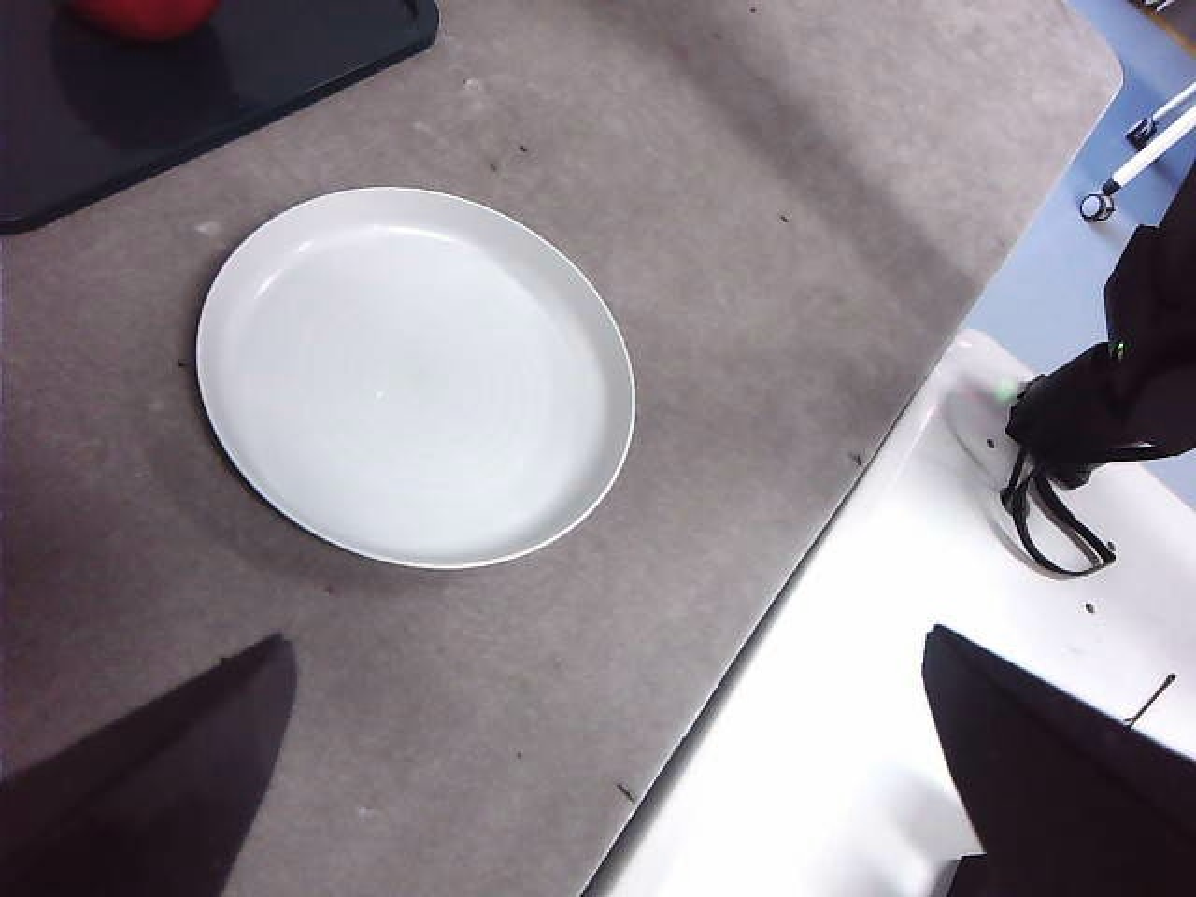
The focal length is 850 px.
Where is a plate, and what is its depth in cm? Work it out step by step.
Pixel: (415, 374)
Opposite edges: (202, 307), (629, 449)
Apparent size = √((629 − 202)² + (449 − 307)²) = 450 px
True size ≈ 18.8 cm
Depth = focal length × true size / apparent size = 850 × 18.8 / 450 = 35.5 cm
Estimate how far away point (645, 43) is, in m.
0.55
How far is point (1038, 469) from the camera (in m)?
0.51
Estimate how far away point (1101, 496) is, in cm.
52.9
